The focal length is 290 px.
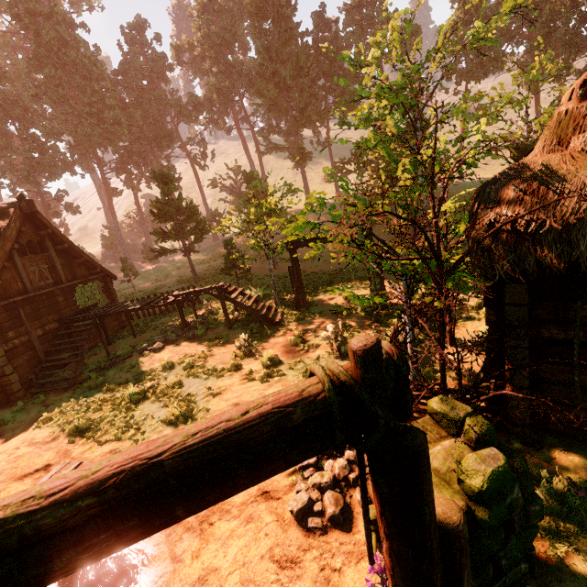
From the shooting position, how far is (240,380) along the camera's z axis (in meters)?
9.16

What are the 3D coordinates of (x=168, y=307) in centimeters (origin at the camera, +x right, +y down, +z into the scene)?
(-824, 94, 1931)

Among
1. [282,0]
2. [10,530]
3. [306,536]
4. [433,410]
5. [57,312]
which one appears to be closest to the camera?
[10,530]

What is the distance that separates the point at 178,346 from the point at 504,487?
1177cm

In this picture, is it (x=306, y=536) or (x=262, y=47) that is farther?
(x=262, y=47)

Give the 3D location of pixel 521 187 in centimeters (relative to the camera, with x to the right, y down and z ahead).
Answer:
(319, -148, 410)

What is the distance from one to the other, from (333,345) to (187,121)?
43155 millimetres

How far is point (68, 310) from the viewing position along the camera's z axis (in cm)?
1488

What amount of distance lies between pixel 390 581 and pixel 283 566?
289cm

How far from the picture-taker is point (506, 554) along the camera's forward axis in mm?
2754

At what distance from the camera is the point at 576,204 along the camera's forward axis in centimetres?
365

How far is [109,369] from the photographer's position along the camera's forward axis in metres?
12.0

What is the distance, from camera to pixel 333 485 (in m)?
4.82

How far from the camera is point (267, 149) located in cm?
4200

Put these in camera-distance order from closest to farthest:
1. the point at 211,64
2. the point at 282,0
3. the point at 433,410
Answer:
the point at 433,410
the point at 282,0
the point at 211,64

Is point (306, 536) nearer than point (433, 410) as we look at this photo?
No

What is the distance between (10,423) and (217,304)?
977 centimetres

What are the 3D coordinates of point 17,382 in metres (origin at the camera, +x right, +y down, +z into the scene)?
(-10.76, 3.49, 11.45)

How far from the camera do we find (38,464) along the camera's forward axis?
7.03 meters

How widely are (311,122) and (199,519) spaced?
4441cm

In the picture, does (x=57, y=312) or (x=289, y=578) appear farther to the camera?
(x=57, y=312)

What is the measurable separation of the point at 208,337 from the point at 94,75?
126ft

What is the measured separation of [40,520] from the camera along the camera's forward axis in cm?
116
